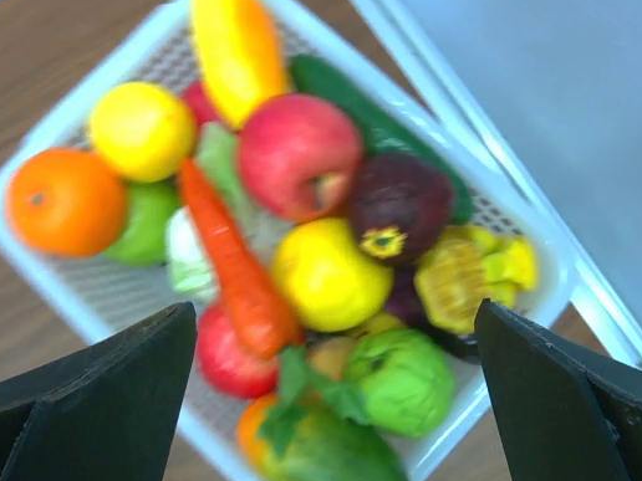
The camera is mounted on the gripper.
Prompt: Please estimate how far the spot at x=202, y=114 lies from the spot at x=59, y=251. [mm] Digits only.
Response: 134

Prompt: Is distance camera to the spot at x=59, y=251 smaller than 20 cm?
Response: no

